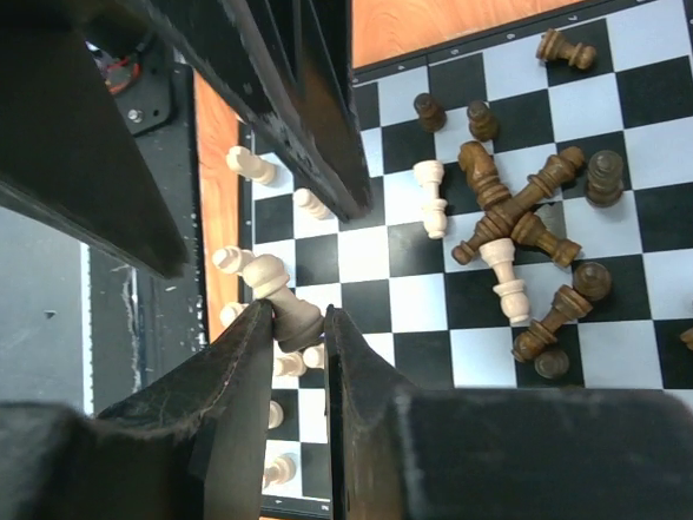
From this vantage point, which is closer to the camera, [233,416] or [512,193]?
[233,416]

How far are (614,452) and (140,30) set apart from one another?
0.480m

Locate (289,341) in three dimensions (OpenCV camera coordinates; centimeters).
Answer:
(-1.5, 2.1, 13.2)

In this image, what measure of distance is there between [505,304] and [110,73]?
0.395 metres

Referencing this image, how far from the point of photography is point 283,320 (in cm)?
13.5

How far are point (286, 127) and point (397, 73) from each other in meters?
0.238

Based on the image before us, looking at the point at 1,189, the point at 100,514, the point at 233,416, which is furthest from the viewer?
the point at 1,189

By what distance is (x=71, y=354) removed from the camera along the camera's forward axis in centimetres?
42.3

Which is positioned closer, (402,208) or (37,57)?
(37,57)

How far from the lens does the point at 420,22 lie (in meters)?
0.332

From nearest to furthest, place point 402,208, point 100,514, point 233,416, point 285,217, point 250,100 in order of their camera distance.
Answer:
point 100,514 → point 233,416 → point 250,100 → point 402,208 → point 285,217

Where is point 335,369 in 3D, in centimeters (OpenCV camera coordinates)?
(-0.2, 2.0, 9.3)

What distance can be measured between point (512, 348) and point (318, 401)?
21.0cm

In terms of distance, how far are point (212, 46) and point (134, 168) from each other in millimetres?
79

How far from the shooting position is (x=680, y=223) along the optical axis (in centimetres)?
24.4

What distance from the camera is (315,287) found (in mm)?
319

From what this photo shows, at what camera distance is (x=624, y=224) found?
9.97 inches

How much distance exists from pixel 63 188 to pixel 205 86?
307mm

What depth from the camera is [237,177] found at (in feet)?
1.174

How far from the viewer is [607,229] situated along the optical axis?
25.6 cm

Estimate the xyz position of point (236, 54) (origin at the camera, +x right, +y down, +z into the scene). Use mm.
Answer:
(-19, -36, 87)

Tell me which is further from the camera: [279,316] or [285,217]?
[285,217]

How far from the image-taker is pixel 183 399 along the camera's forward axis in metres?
0.078
